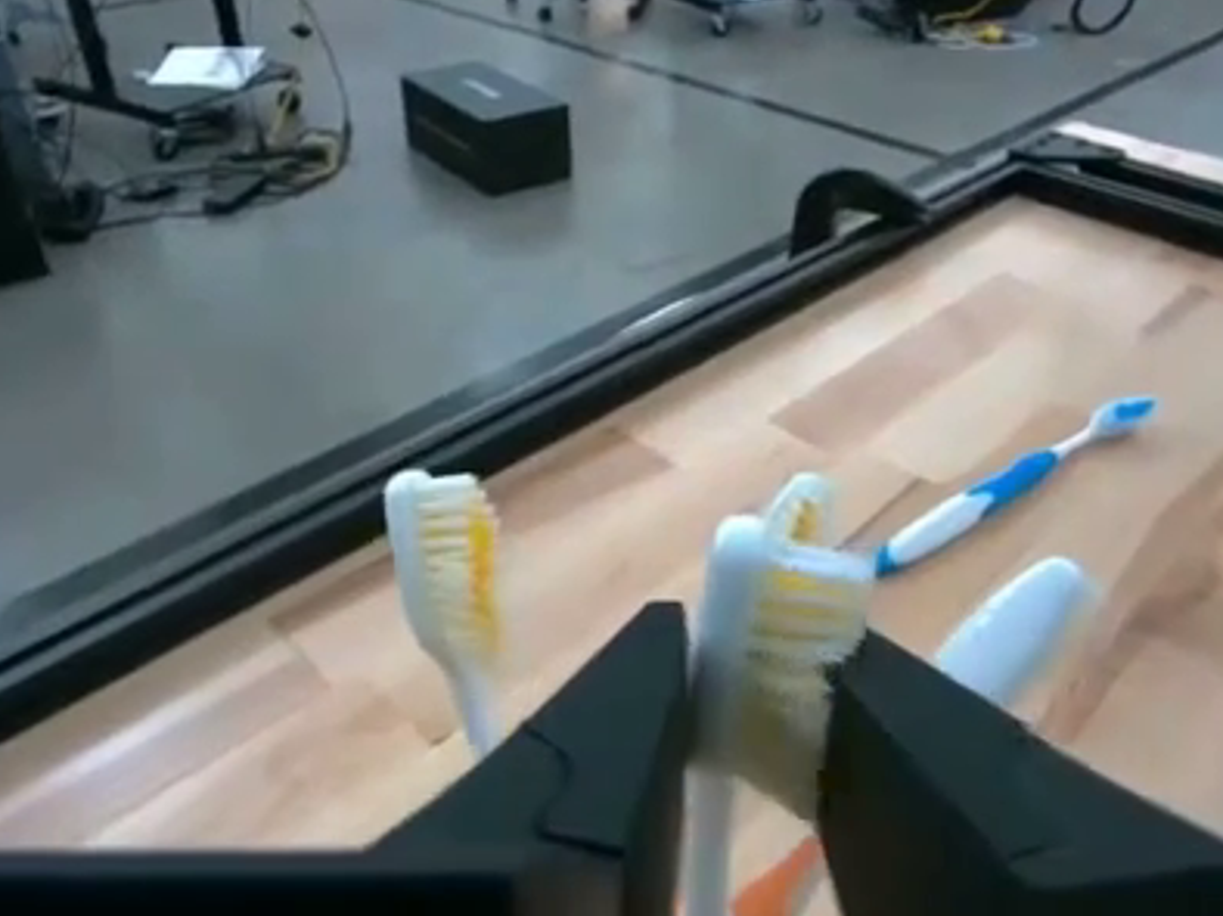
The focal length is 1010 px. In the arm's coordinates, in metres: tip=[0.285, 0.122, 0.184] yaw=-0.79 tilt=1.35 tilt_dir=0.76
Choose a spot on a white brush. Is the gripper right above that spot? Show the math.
White brush: pixel (734, 631)
Going straight down, the gripper lands at: (744, 643)
Gap right in the picture ≈ -0.003 m
Gap up in the picture ≈ -0.007 m
Picture right, in the arm's axes = (cos(yaw), sin(yaw)) = (cos(-0.79), sin(-0.79)) = (0.704, -0.710)
Picture up, in the arm's axes = (-sin(yaw), cos(yaw)) = (0.710, 0.704)
Move = gap right × picture right + gap up × picture up = -0.003 × (0.704, -0.710) + (-0.007) × (0.710, 0.704) = (-0.007, -0.003) m
New position = tip + move = (0.285, 0.122) + (-0.007, -0.003) = (0.278, 0.119) m
Distance to move = √((-0.007)² + (-0.003)²) = 0.008 m
Lined up (within 0.02 m)? 0.008 < 0.02, so yes
